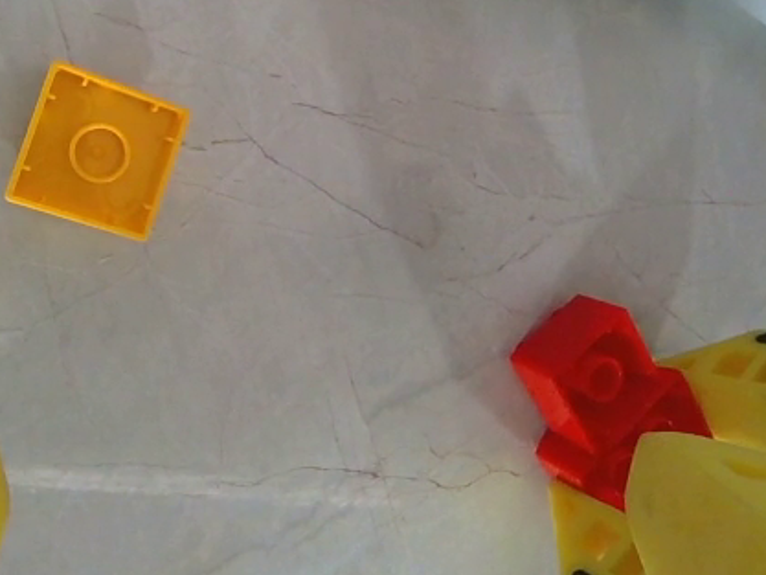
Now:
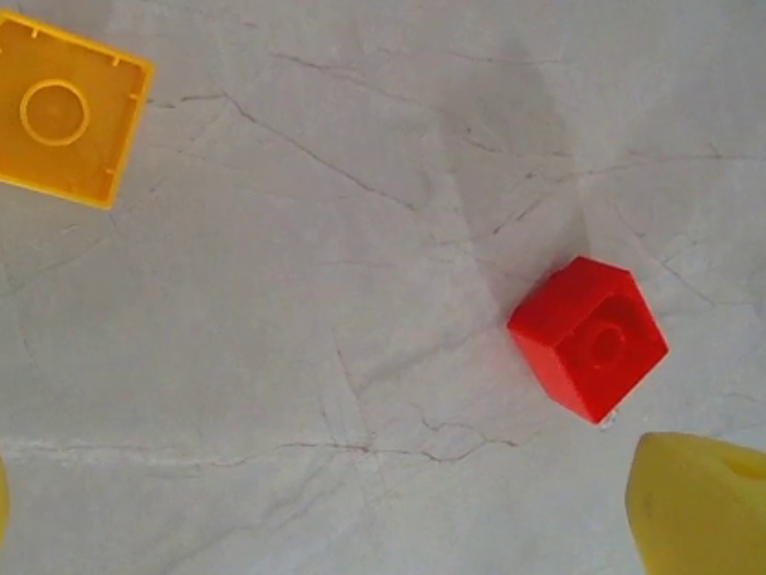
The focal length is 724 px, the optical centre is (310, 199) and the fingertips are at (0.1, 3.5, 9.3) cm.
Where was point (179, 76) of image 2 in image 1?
[210, 121]
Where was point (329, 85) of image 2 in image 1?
[346, 131]
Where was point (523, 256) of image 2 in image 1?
[526, 293]
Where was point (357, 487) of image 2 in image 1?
[366, 511]
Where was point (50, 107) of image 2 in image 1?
[96, 148]
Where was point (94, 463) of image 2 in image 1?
[121, 480]
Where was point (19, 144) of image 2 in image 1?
[67, 180]
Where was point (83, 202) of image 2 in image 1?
[122, 234]
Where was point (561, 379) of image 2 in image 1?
[561, 410]
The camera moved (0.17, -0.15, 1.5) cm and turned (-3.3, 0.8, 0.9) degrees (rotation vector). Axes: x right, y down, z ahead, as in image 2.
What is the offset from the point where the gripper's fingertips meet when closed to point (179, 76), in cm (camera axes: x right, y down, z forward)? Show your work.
In image 1: (210, 121)
Lens distortion: small
With the camera's turn undone = (210, 121) rotated by (3.3, -0.8, -0.9) degrees = (197, 80)
Disparity in x = 197 - 179 = 18 px
Pixels from centre = 197 - 310 = -113 px
Depth = (focal length · move right - pixels from centre · move ahead) / disparity = (724 · 0.17 - (-113) · 1.5) / 18 = (123.08 - (-169.5)) / 18 = 292.58 / 18 = 16.3 cm
Right of the camera = (x - centre x) · depth / focal length = (179 - 310) · 16.3 / 724 = -2.9 cm
Down from the camera = (y - centre y) · depth / focal length = (76 - 199) · 16.3 / 724 = -2.8 cm
Offset = (right, down, depth) - fingertips = (-2.9, -2.8, 16.3) - (0.1, 3.5, 9.3) = (-3.0, -6.3, 7.0) cm
Between the fingers? no
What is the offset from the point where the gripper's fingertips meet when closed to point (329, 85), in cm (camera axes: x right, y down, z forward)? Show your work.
In image 1: (346, 131)
Lens distortion: small
With the camera's turn undone = (346, 131) rotated by (3.3, -0.8, -0.9) degrees = (335, 88)
Disparity in x = 335 - 329 = 6 px, too small to triangulate
Depth by eye ≈ 17.7 cm
Right of the camera = (x - centre x) · depth / focal length = (329 - 310) · 17.7 / 724 = 0.5 cm
Down from the camera = (y - centre y) · depth / focal length = (85 - 199) · 17.7 / 724 = -2.8 cm
Offset = (right, down, depth) - fingertips = (0.5, -2.8, 17.7) - (0.1, 3.5, 9.3) = (0.4, -6.3, 8.4) cm
Between the fingers? no
